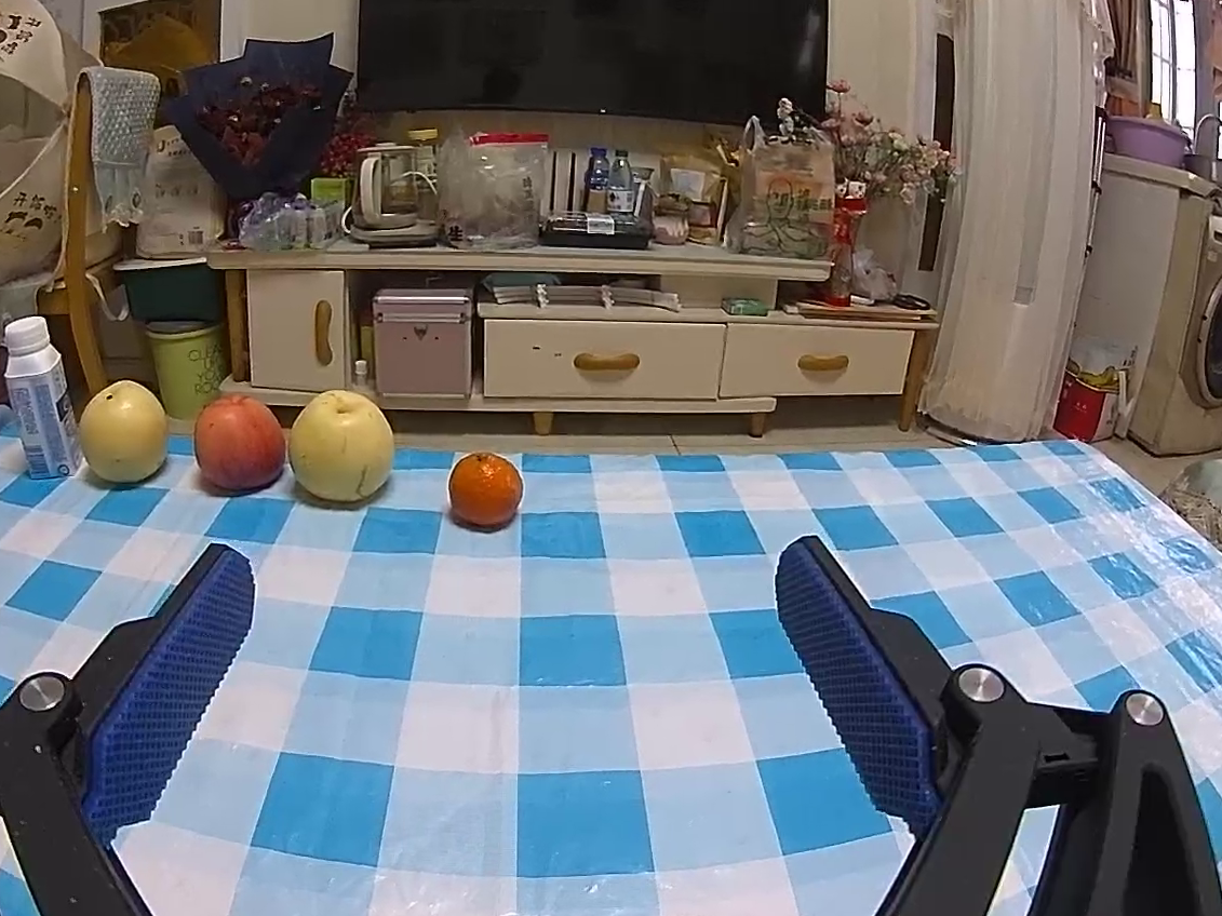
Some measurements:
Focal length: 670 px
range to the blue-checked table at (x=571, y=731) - 0.284 meters
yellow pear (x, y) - (x=124, y=431)
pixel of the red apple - (x=238, y=442)
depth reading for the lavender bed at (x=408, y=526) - not in the image
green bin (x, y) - (x=187, y=364)
